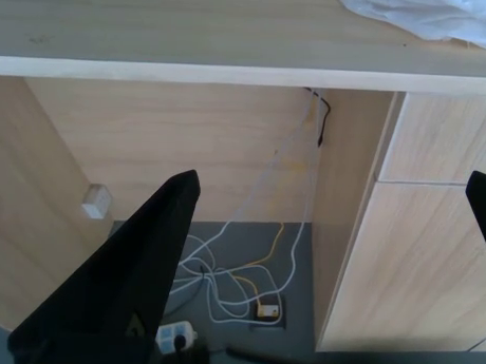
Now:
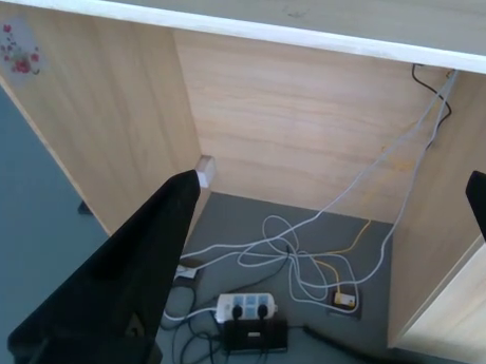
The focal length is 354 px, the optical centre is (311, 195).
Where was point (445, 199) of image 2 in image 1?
[333, 200]
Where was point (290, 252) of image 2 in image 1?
[205, 272]
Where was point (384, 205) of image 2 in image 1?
[296, 206]
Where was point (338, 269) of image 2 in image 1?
[256, 281]
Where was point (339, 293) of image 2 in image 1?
[261, 306]
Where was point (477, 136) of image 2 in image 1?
[344, 134]
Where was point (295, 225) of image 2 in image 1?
[207, 241]
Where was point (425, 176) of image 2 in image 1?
[322, 175]
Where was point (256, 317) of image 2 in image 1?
[172, 350]
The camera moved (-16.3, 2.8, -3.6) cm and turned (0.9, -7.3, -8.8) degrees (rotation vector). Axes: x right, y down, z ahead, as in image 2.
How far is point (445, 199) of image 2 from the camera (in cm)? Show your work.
Match in image 1: (333, 200)
Lens distortion: small
Without the rotation = (333, 200) rotated by (-0.9, 7.3, 8.8) degrees = (377, 213)
Parallax in x = 377 - 445 = -68 px
Pixels from centre = 377 - 311 = 66 px
Depth = (focal length · move right - pixels from centre · move ahead) / parallax = (354 · (-16.3) - 66 · (-3.6)) / (-68) = (-5770.2 - (-237.6)) / (-68) = -5532.6 / (-68) = 81.4 cm
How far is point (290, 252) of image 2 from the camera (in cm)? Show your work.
Match in image 1: (205, 272)
Lens distortion: small
Without the rotation = (205, 272) rotated by (-0.9, 7.3, 8.8) degrees = (242, 262)
Parallax in x = 242 - 290 = -48 px
Pixels from centre = 242 - 311 = -69 px
Depth = (focal length · move right - pixels from centre · move ahead) / parallax = (354 · (-16.3) - (-69) · (-3.6)) / (-48) = (-5770.2 - 248.4) / (-48) = -6018.6 / (-48) = 125.4 cm
